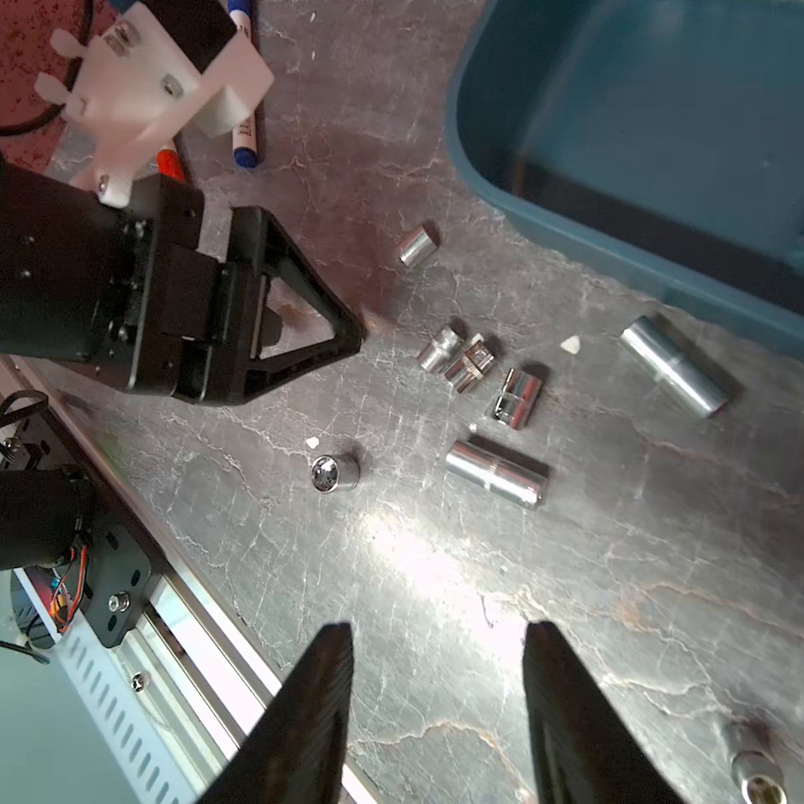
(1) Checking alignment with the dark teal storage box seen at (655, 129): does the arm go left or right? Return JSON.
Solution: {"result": "right"}
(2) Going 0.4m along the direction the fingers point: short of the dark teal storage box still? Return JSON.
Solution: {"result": false}
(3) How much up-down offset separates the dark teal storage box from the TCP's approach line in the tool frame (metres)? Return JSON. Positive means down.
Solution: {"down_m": -0.097}
